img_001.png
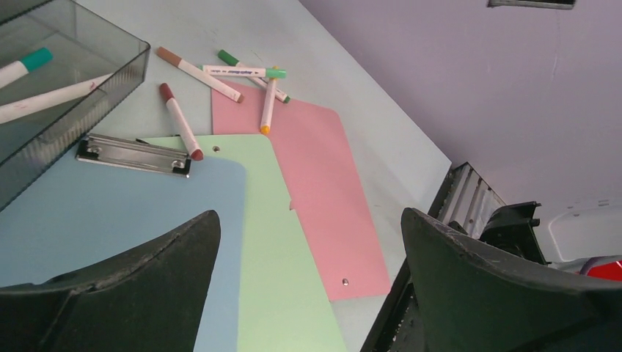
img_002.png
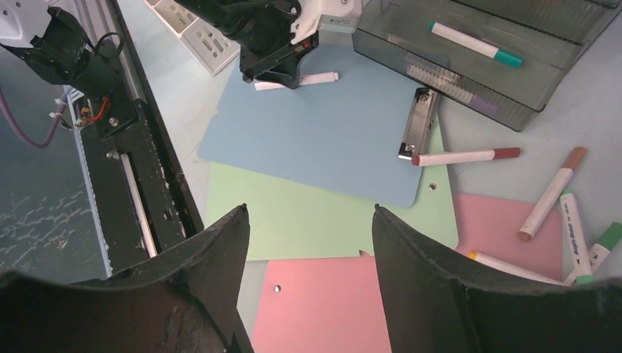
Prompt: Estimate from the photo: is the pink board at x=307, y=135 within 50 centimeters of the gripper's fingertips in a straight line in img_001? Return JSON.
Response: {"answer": true}

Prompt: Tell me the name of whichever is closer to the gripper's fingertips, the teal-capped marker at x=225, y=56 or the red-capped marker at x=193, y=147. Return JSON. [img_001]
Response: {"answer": "red-capped marker"}

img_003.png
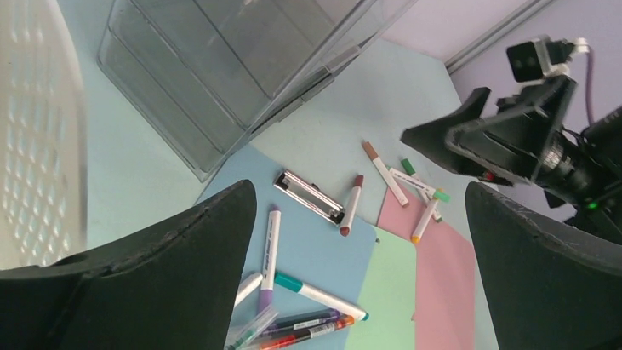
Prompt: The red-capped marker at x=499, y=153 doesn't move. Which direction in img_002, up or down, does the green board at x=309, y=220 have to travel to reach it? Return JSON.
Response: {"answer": "up"}

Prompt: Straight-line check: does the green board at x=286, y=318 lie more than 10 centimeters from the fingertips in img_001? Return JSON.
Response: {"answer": true}

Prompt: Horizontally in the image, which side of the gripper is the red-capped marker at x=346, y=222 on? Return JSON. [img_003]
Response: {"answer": "left"}

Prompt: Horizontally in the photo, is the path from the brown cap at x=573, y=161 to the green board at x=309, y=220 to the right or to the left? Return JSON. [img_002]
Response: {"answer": "left"}

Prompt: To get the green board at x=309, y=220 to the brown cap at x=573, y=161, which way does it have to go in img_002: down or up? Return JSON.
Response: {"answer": "up"}

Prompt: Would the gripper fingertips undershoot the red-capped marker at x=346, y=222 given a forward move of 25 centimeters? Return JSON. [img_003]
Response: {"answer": false}

